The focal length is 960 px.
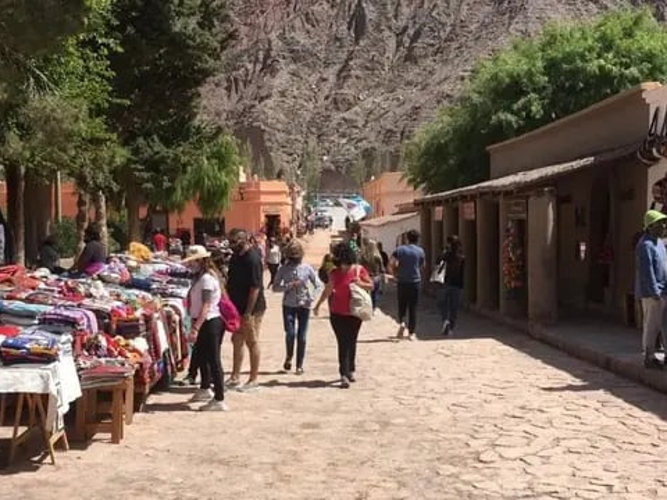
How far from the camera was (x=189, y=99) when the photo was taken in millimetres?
30073

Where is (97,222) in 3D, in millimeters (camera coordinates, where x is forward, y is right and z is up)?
(28228, -6997, 805)

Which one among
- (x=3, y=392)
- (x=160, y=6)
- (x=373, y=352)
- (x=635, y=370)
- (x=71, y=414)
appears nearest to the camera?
(x=3, y=392)

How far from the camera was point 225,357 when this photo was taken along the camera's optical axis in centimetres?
1388

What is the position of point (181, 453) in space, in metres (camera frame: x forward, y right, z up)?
(7.61, -1.22, -1.63)

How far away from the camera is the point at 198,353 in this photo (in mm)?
9610

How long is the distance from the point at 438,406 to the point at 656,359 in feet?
8.99

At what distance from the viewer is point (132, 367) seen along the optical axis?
795 cm

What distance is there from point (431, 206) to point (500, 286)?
8405mm

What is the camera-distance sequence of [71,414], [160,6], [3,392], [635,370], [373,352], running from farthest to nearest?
1. [160,6]
2. [373,352]
3. [635,370]
4. [71,414]
5. [3,392]

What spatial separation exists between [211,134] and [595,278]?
16.5 metres

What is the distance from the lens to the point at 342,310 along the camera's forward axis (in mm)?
10876

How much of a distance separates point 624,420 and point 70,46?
11.4 meters

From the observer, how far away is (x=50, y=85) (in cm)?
1551

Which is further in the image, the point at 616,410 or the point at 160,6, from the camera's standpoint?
the point at 160,6

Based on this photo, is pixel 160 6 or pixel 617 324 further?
pixel 160 6

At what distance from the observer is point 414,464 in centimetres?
731

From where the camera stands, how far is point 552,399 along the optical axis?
32.5 feet

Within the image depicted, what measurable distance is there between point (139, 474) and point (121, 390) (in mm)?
1013

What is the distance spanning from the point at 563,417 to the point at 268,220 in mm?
54955

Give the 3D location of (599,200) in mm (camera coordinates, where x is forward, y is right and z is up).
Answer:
(17901, 4927, 914)

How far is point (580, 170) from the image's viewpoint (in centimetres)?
1550

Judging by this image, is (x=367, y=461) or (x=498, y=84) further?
(x=498, y=84)
